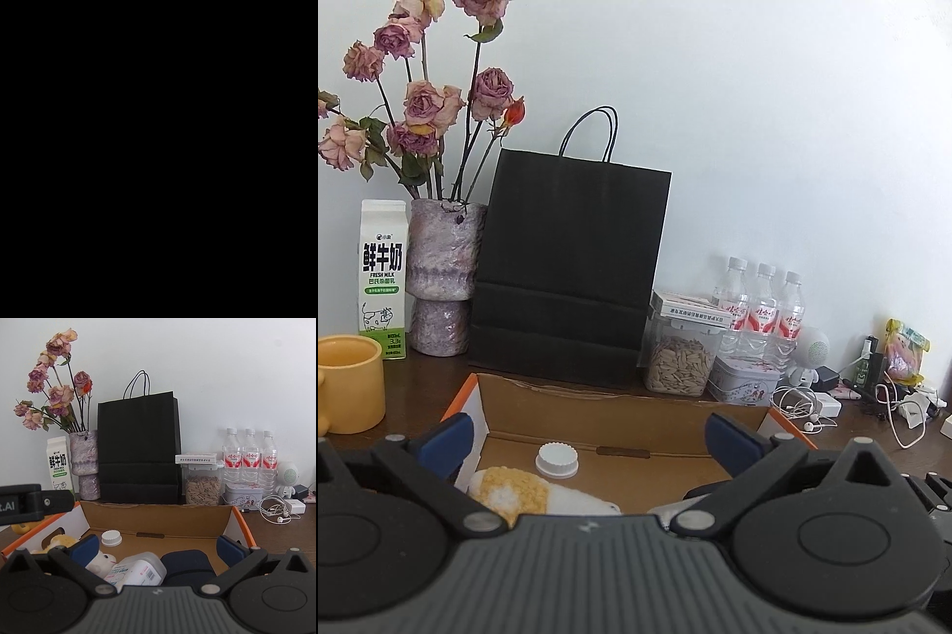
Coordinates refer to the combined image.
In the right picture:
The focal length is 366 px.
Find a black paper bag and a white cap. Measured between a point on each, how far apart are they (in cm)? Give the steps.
Black paper bag: at (567, 269), depth ≈ 51.2 cm
White cap: at (557, 459), depth ≈ 32.2 cm
Difference in the image plane ≈ 20.5 cm
Depth difference = 51.2 - 32.2 = 19.0 cm
Straight-line distance = √(difference in the image plane² + depth difference²) = √(20.5² + 19.0²) = 28.0 cm
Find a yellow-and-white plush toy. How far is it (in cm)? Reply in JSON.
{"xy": [514, 493], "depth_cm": 21.1}
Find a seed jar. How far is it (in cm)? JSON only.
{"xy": [682, 356], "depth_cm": 53.5}
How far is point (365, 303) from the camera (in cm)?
44.5
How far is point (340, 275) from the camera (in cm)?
60.9
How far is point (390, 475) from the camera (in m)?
0.073
